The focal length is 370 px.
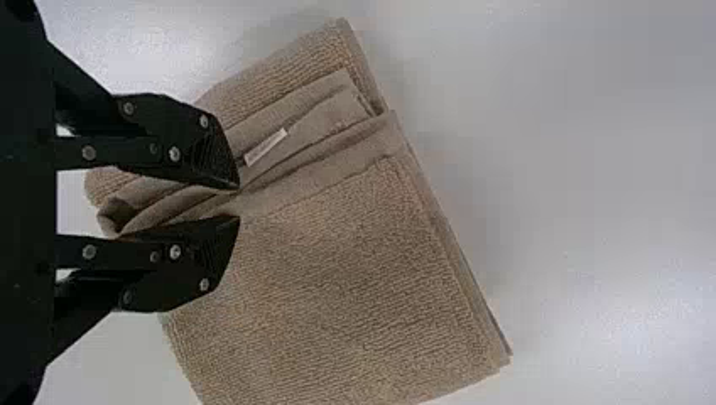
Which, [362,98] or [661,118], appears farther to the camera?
[661,118]

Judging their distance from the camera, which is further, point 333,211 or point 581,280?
point 581,280

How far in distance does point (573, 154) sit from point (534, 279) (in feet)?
0.281

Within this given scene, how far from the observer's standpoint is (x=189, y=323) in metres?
0.210

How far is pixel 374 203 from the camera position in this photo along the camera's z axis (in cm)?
19.6

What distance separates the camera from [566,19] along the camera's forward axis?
0.219 meters

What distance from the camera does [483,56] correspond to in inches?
8.81

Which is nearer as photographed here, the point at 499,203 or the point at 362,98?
the point at 362,98

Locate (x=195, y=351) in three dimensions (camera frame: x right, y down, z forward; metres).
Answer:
(-0.097, 0.087, 0.211)

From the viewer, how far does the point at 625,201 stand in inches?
9.31

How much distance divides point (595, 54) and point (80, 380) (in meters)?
0.411

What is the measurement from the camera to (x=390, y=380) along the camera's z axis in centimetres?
19.9

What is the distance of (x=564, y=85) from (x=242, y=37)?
20.2cm

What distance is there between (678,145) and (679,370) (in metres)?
0.156

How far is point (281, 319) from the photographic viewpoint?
0.681 ft

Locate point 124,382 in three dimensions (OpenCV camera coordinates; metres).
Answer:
(-0.172, 0.131, 0.262)

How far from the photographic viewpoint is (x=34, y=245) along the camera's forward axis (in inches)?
3.85

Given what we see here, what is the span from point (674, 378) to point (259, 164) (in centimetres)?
31.5

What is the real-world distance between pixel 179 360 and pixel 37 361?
4.95 inches

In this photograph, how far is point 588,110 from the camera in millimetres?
228

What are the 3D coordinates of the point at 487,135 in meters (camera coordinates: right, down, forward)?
(0.078, -0.041, 0.232)
